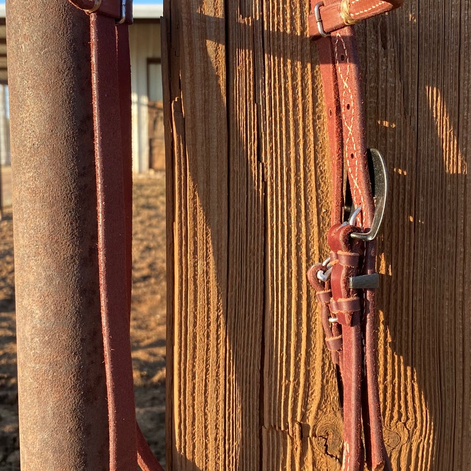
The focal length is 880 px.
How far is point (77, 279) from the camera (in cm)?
54.8
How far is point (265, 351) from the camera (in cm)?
57.7
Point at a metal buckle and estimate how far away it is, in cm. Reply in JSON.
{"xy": [378, 199], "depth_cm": 51.0}
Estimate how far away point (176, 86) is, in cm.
57.1
